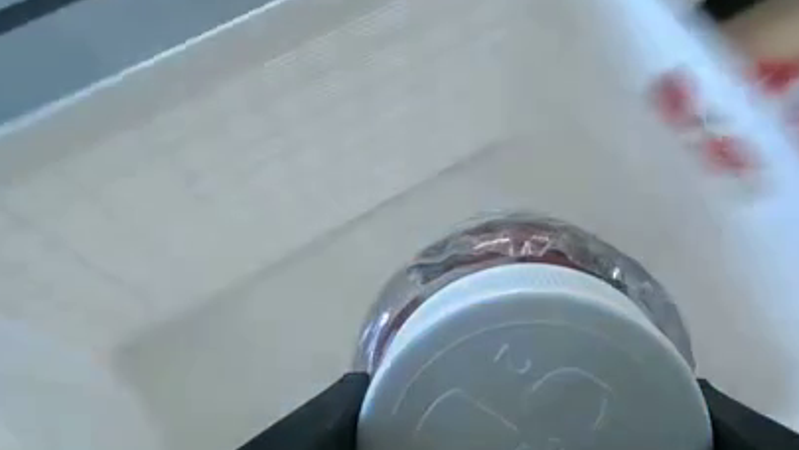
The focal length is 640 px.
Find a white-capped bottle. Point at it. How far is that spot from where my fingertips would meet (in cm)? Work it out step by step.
Where the fingertips would meet: pixel (533, 413), depth ~ 11.0 cm
White-capped bottle: pixel (533, 443), depth ~ 8.4 cm
Forward = object depth - fingertip depth = 8.4 - 11.0 = -2.6 cm
Right of the fingertips ~ -0.2 cm
Down from the fingertips ~ 0.0 cm
Total distance = sqrt(forward**2 + right**2 + down**2) = sqrt((-2.6)**2 + (-0.2)**2 + 0.0**2) = 2.6 cm
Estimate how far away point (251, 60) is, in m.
0.287
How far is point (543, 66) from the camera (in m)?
0.403
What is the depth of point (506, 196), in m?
0.427
